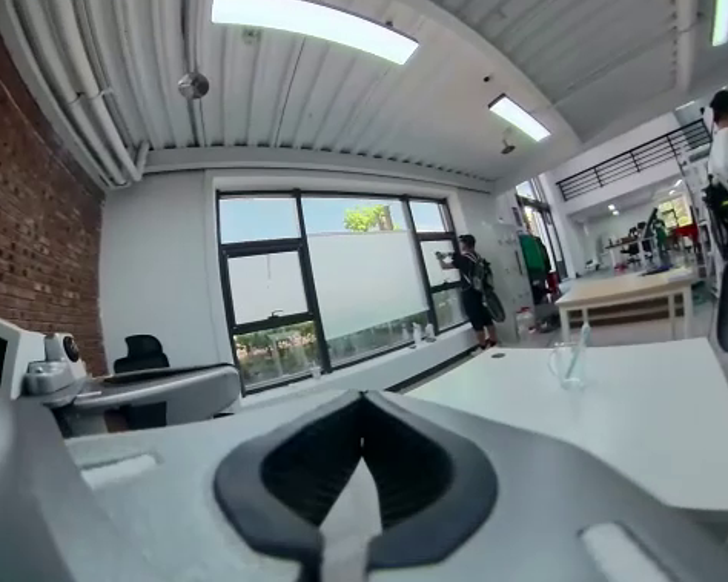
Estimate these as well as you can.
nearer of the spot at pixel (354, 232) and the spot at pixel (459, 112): spot at pixel (459, 112)
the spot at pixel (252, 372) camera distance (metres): 2.14
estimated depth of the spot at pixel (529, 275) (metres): 3.73
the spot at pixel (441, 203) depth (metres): 3.73
